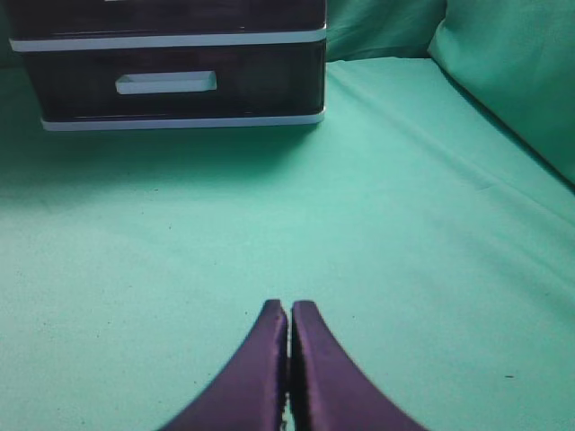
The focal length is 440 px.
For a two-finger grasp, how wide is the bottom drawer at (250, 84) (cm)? I'd estimate 8.8 cm.
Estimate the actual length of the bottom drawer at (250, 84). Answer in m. Roughly 0.334 m.
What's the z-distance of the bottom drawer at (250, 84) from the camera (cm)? The camera is 49.2 cm from the bottom drawer at (250, 84).
